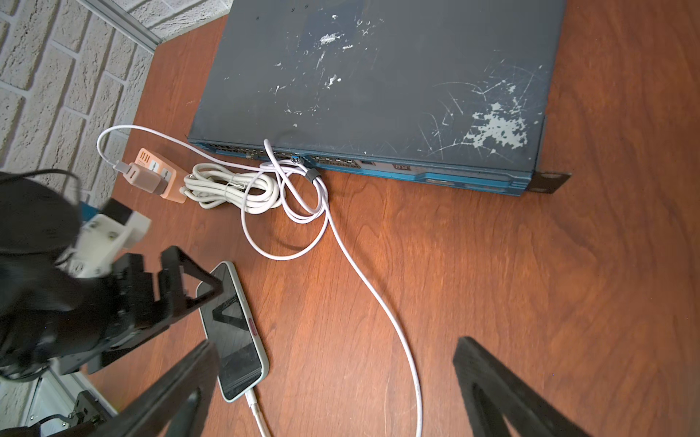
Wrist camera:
Which is nearest the camera out of the orange power strip @ (159,170) and the large dark grey box @ (378,75)? Format: JSON
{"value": "large dark grey box"}
Which is nearest the camera out of pixel (172,372) and pixel (57,95)? Format: JSON
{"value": "pixel (172,372)"}
Which is nearest the camera out of pixel (318,92) and pixel (513,295)? Format: JSON
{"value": "pixel (513,295)"}
Which is nearest the camera out of pixel (366,282) and pixel (234,237)? Format: JSON
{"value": "pixel (366,282)"}
What's the range from the camera to pixel (331,299) in inches? Format: JSON
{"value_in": 10.6}
The large dark grey box @ (378,75) is how far from the orange power strip @ (159,170) in inches? Format: JSON
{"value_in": 15.9}
Next, the distance between pixel (366,282) and pixel (331,299). Measure in inches. Format: JSON
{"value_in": 1.8}
